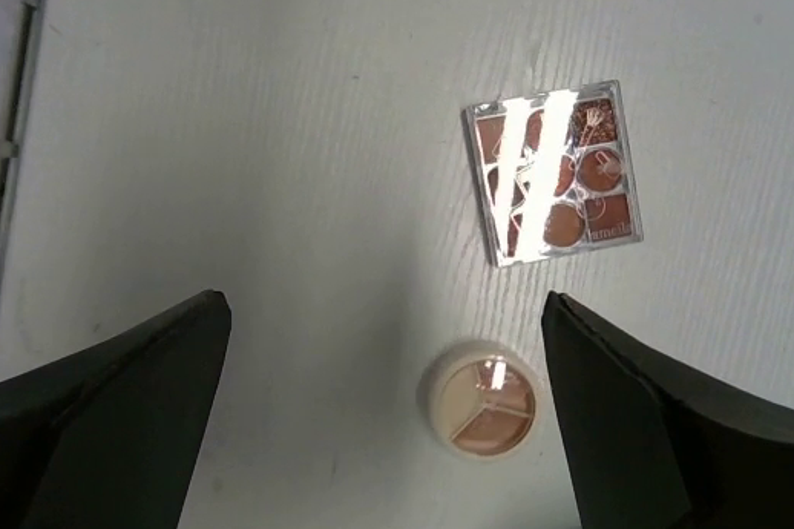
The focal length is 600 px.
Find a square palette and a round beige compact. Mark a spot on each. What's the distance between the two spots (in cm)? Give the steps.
Square palette: at (551, 151), depth ≈ 26.3 cm
Round beige compact: at (486, 391), depth ≈ 25.4 cm
Difference in the image plane ≈ 10.7 cm
Depth difference = 26.3 − 25.4 = 0.9 cm
Distance = √(difference in the image plane² + depth difference²) = √(10.7² + 0.9²) = 10.7 cm
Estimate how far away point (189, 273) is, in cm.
25.9
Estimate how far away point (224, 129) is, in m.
0.257
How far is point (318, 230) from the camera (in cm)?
26.1
